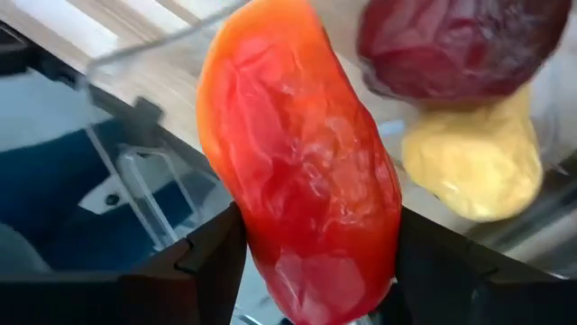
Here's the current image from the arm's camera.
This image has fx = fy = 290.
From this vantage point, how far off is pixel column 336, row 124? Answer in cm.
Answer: 8.1cm
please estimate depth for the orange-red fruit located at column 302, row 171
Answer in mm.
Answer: 82mm
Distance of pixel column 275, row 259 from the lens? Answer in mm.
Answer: 88mm
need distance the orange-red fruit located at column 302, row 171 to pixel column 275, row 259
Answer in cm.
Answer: 2.9cm
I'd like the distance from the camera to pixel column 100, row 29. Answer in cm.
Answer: 24.3cm
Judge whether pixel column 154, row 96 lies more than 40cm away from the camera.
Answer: no
